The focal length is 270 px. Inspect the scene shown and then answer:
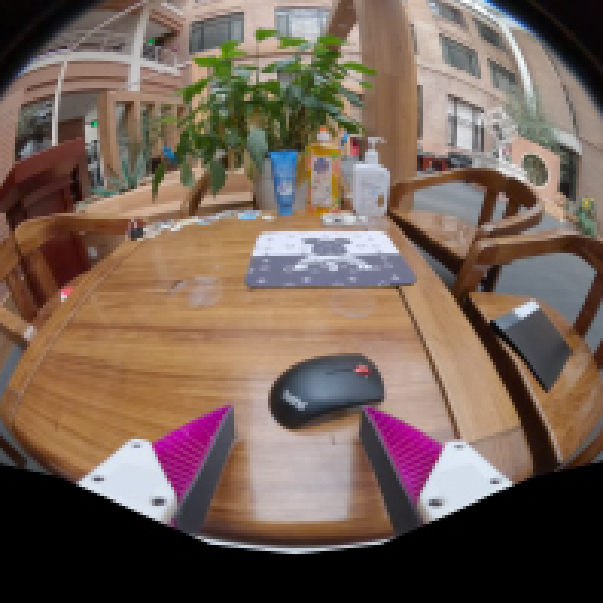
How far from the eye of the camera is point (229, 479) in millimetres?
158

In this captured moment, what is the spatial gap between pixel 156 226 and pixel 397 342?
66.2cm

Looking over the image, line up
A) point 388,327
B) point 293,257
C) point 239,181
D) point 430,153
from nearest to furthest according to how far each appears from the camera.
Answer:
point 388,327
point 293,257
point 239,181
point 430,153

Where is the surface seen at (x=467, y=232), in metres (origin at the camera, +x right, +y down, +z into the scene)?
(0.784, -0.332, 1.051)

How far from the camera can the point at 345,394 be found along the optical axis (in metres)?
0.20

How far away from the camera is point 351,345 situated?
275 mm

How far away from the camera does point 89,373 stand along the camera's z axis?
23.1cm

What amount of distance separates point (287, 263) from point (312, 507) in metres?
0.34

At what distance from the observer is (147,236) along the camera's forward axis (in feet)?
1.90

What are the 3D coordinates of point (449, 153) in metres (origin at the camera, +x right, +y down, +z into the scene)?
(3.846, -3.885, 5.312)

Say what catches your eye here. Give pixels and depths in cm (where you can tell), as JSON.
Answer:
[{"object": "yellow-labelled container", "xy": [324, 178], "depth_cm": 56.6}, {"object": "white bottle", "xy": [366, 190], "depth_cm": 58.0}, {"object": "potted green plant", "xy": [260, 95]}, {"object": "round wooden table", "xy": [138, 354], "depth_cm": 26.1}, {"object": "black computer mouse", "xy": [327, 388], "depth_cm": 20.0}, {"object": "glass", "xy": [199, 278]}]

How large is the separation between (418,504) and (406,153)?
177.3cm

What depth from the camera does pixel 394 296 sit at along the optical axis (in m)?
0.35

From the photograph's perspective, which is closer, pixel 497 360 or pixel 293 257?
pixel 293 257

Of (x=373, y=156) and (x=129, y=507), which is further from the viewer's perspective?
(x=373, y=156)

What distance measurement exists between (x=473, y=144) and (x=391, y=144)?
635.7 cm

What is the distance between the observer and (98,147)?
11.358 feet

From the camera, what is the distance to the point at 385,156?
4.852 ft
